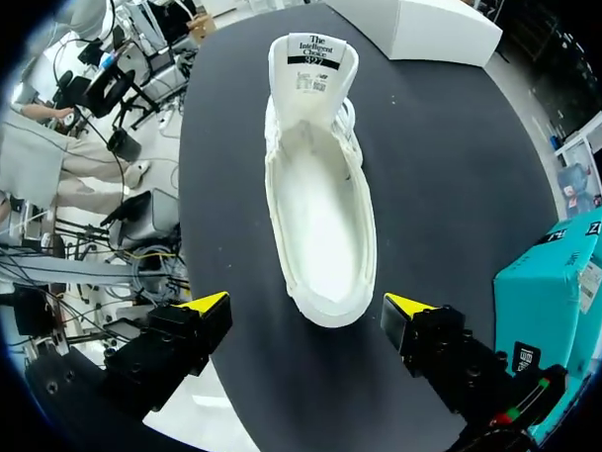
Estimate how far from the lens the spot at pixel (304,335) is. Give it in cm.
22.1
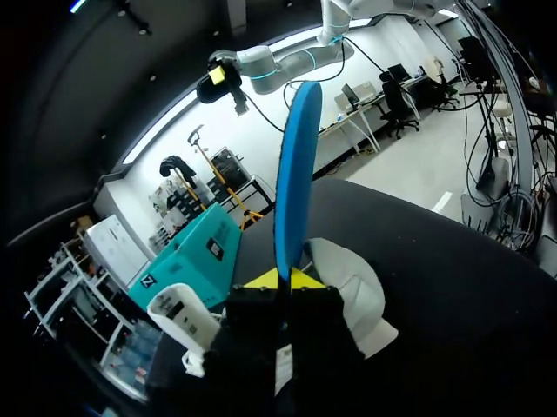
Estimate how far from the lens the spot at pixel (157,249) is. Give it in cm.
293.7
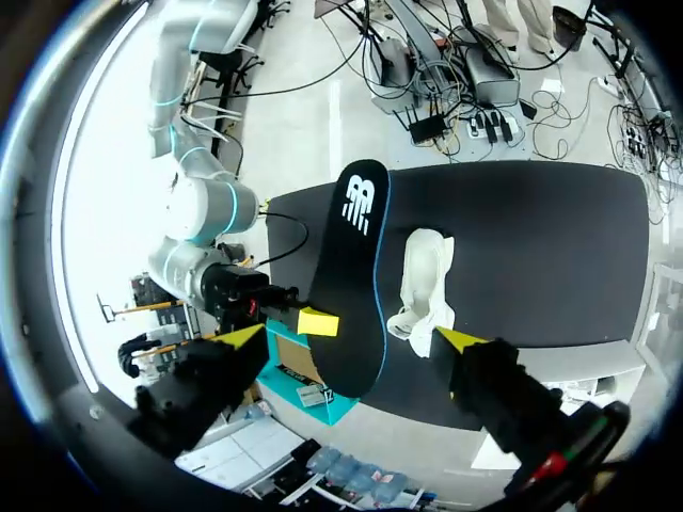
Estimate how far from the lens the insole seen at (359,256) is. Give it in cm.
21.4
